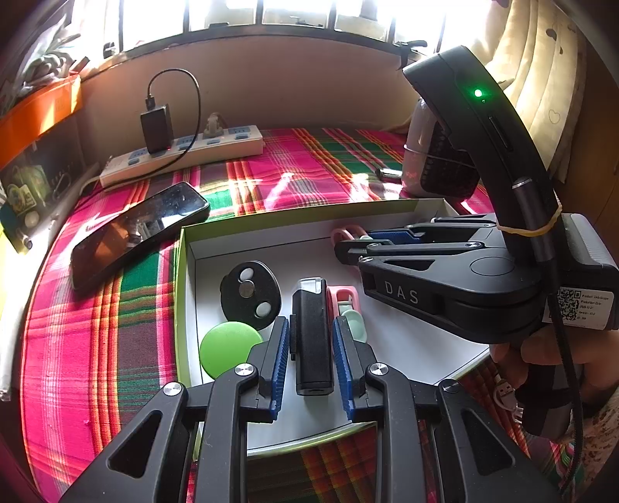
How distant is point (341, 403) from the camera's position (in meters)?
0.119

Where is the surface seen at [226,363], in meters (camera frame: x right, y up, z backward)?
(-0.040, -0.048, -0.100)

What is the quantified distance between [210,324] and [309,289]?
7.0 centimetres

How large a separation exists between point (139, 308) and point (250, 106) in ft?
1.351

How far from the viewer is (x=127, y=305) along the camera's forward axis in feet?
0.467

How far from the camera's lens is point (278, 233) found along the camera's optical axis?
182 millimetres

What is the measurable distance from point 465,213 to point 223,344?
0.318 meters

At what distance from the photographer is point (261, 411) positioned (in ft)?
0.212

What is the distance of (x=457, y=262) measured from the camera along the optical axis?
0.267 ft

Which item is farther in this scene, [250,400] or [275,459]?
[275,459]

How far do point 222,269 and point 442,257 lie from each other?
0.148m

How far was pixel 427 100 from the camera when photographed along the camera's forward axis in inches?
2.47

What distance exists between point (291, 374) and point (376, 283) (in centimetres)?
7.3

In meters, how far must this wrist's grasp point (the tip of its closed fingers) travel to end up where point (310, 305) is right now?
0.011

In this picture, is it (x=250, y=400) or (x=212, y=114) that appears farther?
(x=212, y=114)

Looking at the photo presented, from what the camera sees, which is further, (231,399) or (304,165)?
(304,165)

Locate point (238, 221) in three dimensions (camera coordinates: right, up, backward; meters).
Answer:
(-0.051, 0.029, -0.163)

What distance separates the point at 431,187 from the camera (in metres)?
0.252

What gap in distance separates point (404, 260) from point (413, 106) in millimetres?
541

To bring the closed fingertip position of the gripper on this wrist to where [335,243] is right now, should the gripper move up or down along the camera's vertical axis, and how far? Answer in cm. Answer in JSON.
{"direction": "up", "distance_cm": 5.0}

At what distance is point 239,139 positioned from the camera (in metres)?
0.288

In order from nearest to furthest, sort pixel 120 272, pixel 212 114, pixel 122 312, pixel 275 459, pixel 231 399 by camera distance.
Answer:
pixel 231 399 → pixel 275 459 → pixel 122 312 → pixel 120 272 → pixel 212 114

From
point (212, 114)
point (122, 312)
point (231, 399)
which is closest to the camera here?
point (231, 399)

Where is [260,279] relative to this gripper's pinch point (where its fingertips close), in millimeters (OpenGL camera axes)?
(-31, 24, -13)

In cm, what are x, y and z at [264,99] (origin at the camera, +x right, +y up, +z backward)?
(-9.1, 31.5, -37.7)

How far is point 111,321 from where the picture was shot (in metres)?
0.131

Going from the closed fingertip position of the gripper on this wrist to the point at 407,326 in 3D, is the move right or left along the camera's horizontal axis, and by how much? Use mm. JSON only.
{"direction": "right", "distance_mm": 69}
